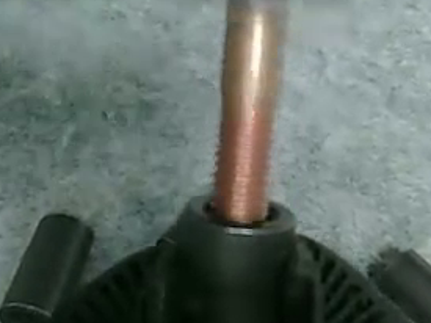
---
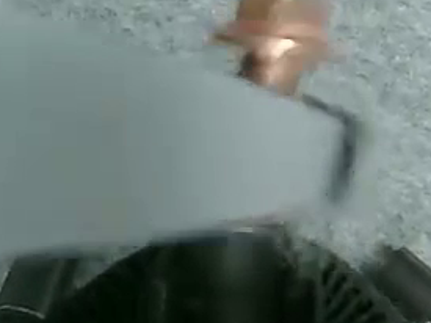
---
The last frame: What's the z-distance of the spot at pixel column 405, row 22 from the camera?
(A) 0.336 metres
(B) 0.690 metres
(A) 0.336 metres
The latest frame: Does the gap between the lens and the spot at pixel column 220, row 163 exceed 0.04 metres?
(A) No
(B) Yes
(B) Yes
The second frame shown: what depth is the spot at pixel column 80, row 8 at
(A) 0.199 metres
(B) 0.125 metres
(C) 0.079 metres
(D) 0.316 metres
(D) 0.316 metres
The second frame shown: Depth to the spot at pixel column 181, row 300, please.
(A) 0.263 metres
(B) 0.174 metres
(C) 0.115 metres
(C) 0.115 metres
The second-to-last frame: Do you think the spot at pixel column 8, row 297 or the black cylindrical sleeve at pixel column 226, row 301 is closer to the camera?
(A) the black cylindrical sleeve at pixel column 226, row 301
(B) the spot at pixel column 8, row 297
(A) the black cylindrical sleeve at pixel column 226, row 301
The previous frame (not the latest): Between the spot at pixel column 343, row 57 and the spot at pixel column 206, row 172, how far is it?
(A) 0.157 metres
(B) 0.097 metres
(B) 0.097 metres
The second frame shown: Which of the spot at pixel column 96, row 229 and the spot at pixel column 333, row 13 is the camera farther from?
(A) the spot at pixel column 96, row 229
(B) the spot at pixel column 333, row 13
(B) the spot at pixel column 333, row 13
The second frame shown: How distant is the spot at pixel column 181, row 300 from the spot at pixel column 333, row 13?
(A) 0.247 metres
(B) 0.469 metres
(A) 0.247 metres
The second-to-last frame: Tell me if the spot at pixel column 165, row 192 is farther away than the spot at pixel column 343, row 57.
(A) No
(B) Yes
(A) No
